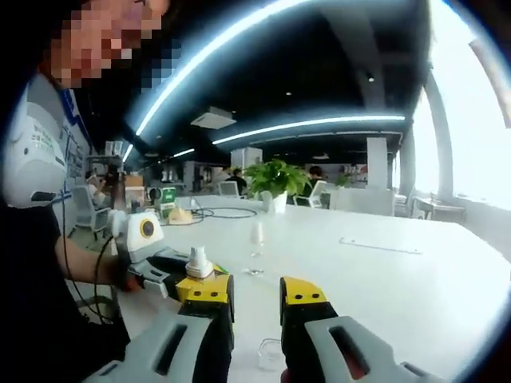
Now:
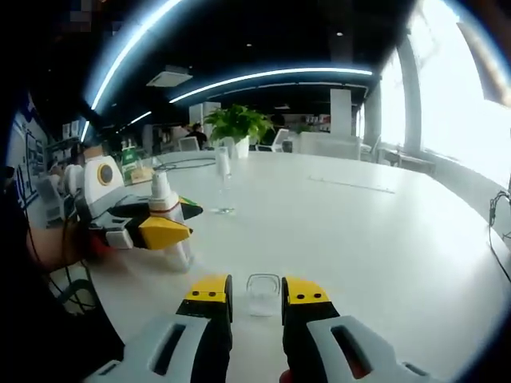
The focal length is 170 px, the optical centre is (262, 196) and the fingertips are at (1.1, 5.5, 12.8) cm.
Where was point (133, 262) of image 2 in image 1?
[164, 303]
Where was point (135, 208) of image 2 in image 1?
[172, 264]
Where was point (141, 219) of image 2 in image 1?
[178, 278]
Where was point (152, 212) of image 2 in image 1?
[189, 276]
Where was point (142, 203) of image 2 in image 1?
[179, 260]
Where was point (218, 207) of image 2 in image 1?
[249, 267]
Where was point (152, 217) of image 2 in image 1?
[188, 279]
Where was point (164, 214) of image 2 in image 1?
[198, 280]
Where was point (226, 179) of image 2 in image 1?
[259, 246]
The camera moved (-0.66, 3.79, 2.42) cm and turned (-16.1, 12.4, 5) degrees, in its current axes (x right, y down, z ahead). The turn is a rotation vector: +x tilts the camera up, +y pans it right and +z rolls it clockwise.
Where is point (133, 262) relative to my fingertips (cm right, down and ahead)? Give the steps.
In image 1: (164, 303)
Lens distortion: too large to triangulate
Estimated depth ~ 17.1 cm
Right of the camera ~ -17.9 cm
Down from the camera ~ 9.1 cm
Offset = (right, down, depth) - fingertips = (-17.9, 9.1, 17.1) - (1.1, 5.5, 12.8) = (-19.0, 3.6, 4.3) cm
Would the fingertips close on that exact spot? no
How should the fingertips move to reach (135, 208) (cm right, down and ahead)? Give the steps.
In image 1: (172, 264)
Lens distortion: too large to triangulate
Estimated depth ~ 16.1 cm
Right of the camera ~ -15.3 cm
Down from the camera ~ 1.4 cm
Offset = (right, down, depth) - fingertips = (-15.3, 1.4, 16.1) - (1.1, 5.5, 12.8) = (-16.4, -4.1, 3.3) cm
Would the fingertips close on that exact spot? no
